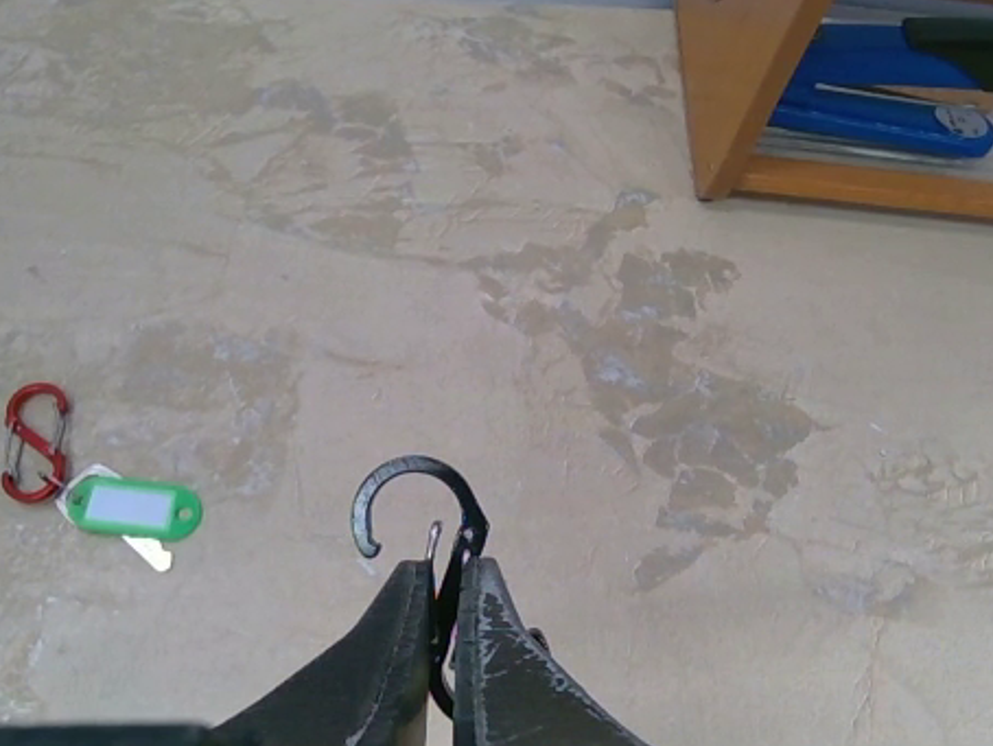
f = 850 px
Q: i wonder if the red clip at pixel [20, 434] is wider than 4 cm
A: No
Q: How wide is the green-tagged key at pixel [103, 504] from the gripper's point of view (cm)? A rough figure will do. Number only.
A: 2
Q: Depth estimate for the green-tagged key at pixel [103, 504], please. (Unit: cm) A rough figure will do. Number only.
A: 32
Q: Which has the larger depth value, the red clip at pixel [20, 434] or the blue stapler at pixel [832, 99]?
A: blue stapler
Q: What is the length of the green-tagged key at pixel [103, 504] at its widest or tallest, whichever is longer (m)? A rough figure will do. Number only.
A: 0.05
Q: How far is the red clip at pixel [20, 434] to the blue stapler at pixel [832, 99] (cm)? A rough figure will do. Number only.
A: 41
